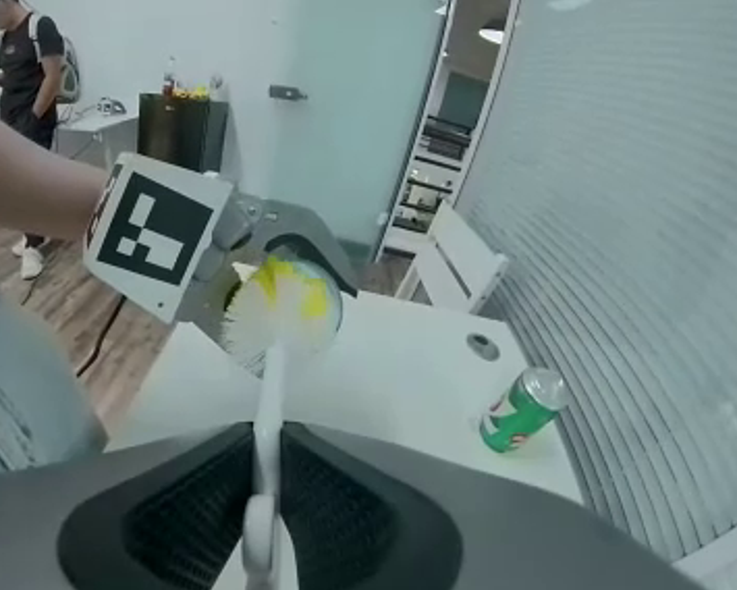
### How far does pixel (38, 75) lie from the point of view of this shot? No need to be exact.
29 inches

### How much larger is the depth of pixel (52, 75) than that of pixel (557, 364)? No need to be exact.
6 inches

### Distance of pixel (351, 221) from the lens? No need to be exact.
86 inches

### How far into the scene is pixel (372, 225), counting from the camera? No need to be exact.
88 inches

### Straight-line distance, pixel (372, 225) to pixel (38, 75)? No need to be exact.
88 inches

### If I drew a straight line from pixel (61, 92) to pixel (52, 75), how long would it be? No need to be exact.
8 inches

